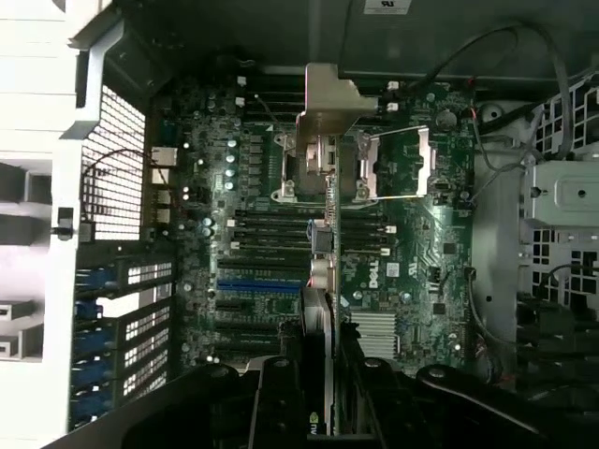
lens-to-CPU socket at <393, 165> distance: 356 mm.
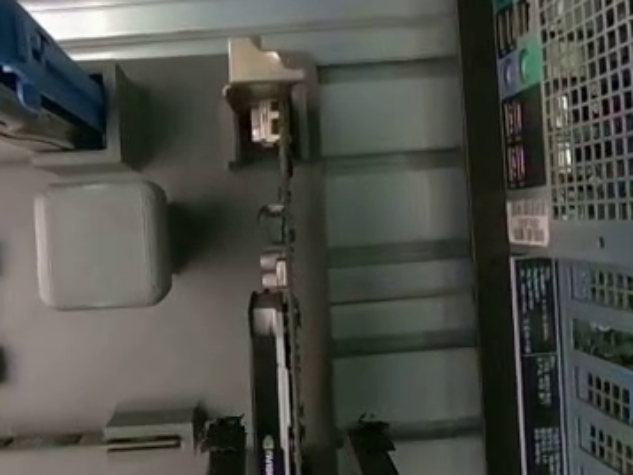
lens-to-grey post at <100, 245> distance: 153 mm.
